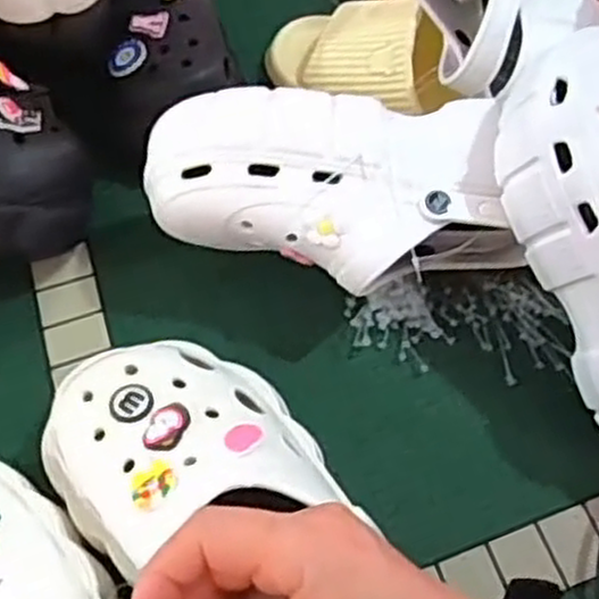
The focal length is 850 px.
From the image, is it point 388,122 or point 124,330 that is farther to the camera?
point 124,330

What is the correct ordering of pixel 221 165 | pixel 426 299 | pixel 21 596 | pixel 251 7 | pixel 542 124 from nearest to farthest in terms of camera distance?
1. pixel 21 596
2. pixel 542 124
3. pixel 221 165
4. pixel 426 299
5. pixel 251 7

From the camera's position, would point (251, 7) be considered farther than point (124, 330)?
Yes

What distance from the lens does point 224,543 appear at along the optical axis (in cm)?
29.5

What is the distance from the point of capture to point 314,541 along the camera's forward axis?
290 mm

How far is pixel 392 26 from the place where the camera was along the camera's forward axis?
611mm

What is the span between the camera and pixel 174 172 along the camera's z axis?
511 millimetres

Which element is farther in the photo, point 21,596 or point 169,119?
point 169,119

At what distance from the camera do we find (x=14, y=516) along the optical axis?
448mm

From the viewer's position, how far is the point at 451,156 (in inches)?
20.13

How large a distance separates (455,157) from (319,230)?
0.10 meters

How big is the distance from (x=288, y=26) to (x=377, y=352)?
0.30 meters

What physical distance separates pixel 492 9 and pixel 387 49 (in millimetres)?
97

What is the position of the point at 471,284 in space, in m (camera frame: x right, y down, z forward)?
(0.117, -0.010, 0.569)

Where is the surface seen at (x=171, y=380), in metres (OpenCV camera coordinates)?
(-0.068, 0.043, 0.476)

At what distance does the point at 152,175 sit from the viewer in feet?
1.70

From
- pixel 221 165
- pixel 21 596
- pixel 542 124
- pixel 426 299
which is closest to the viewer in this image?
pixel 21 596

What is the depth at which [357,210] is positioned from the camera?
19.64 inches

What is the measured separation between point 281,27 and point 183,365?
332mm

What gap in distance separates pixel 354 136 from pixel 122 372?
7.52 inches

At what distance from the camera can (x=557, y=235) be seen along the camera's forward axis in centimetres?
45.8

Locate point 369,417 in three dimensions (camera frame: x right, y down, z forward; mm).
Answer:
(45, 73, 532)

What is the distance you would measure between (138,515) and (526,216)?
260mm
